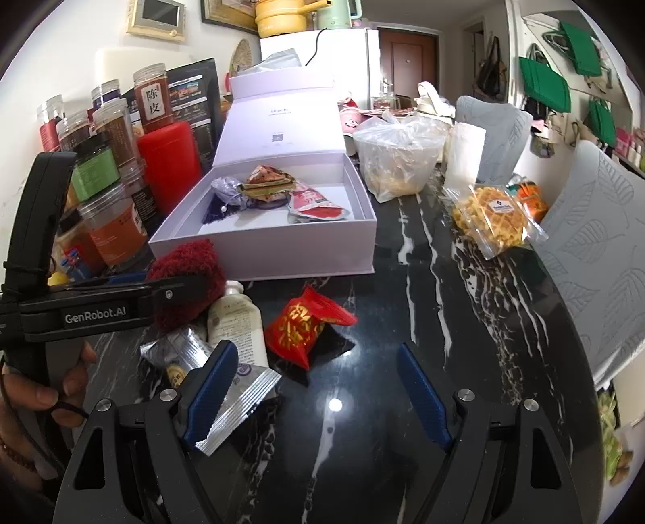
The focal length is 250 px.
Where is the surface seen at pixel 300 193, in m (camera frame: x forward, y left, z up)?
(0.322, 0.023, 0.110)

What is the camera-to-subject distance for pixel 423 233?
11.20 inches

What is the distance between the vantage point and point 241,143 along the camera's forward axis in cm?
37.6

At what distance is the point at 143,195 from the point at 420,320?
1.328 ft

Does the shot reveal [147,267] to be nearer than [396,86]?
Yes

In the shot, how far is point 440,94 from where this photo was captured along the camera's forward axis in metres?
2.548

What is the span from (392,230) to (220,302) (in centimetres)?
21.2

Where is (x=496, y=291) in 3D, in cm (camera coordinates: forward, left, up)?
(20.8, -18.5, -1.6)

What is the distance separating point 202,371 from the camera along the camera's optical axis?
0.087 meters

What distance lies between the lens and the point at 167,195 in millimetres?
339

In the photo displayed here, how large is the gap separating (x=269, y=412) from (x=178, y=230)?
23.1cm

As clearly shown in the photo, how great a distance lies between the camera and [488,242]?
0.218m

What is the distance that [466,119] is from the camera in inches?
25.04

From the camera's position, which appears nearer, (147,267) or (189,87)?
(147,267)

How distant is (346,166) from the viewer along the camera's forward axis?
0.355 m

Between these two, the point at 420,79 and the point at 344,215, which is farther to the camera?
the point at 420,79

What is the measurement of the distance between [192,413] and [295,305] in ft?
0.371

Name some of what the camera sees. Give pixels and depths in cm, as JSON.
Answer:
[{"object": "waffle packet", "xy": [496, 218], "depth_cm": 22.2}, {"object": "bagged bowl", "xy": [399, 157], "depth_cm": 30.0}, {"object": "silver packet", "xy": [246, 390], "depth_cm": 12.8}, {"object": "white cup", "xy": [464, 153], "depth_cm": 29.4}, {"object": "box", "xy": [282, 250], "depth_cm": 21.9}, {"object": "small cream bottle", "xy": [238, 323], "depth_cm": 17.7}]
